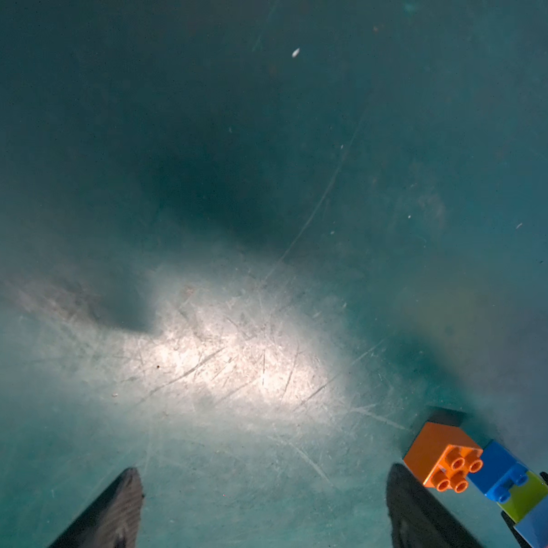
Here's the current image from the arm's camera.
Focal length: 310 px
[INFO] horizontal and vertical fingertip correction for the blue brick at pixel <504, 472>: 15.7 cm to the right; 10.1 cm down.
[INFO] horizontal and vertical fingertip correction for the lime green brick at pixel <529, 493>: 16.7 cm to the right; 10.6 cm down.
[INFO] TCP to the blue brick at pixel <504, 472> along tool axis: 6.5 cm.
